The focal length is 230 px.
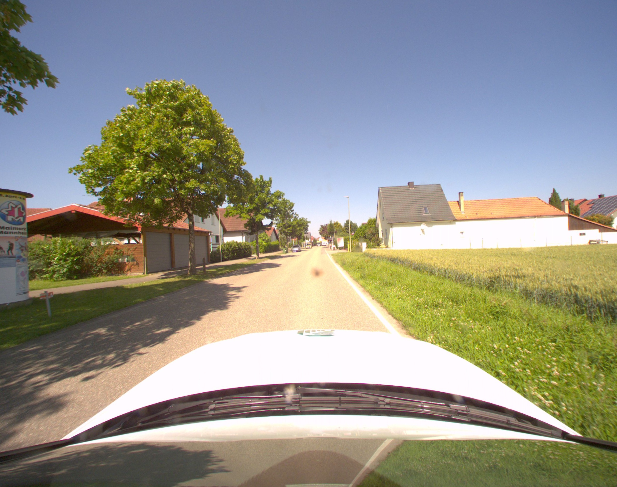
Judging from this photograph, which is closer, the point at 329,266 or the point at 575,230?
the point at 329,266

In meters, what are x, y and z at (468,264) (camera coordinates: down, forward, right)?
(0.84, 8.75, 5.89)

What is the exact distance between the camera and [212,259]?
23.1 metres

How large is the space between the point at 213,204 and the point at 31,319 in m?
10.7

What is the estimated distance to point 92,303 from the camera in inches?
272

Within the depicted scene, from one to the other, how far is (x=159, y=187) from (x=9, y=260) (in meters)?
4.43

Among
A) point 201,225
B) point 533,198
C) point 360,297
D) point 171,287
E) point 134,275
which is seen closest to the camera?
point 360,297

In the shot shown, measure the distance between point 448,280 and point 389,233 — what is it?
26.4 metres

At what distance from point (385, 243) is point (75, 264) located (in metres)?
33.6

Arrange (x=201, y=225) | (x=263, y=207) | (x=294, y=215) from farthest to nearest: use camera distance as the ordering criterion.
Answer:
(x=294, y=215), (x=201, y=225), (x=263, y=207)

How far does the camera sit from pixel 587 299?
4104mm

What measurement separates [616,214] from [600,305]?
68.2 m

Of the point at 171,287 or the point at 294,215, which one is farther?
the point at 294,215

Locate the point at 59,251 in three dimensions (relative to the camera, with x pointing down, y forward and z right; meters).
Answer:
(0.50, 12.19, -13.37)

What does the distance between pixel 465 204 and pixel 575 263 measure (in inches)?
1170

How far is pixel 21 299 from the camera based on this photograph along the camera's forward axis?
6.70m

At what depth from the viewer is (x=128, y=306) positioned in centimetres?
665

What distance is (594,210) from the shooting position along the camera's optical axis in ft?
155

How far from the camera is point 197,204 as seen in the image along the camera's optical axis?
13.0 meters

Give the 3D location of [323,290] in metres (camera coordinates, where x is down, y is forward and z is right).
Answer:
(1.54, 7.52, 0.35)

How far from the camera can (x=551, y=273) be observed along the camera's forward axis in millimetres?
6165

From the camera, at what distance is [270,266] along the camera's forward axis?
16.9 metres

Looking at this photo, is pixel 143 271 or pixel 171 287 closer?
pixel 171 287
